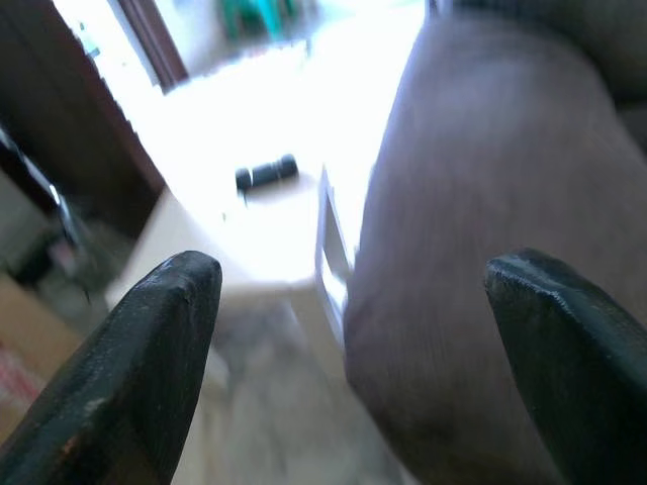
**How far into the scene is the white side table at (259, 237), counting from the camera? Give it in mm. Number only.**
704

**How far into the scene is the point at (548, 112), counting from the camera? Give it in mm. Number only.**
402

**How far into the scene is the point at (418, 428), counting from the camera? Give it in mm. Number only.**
256

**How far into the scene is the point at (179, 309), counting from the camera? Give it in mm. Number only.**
74

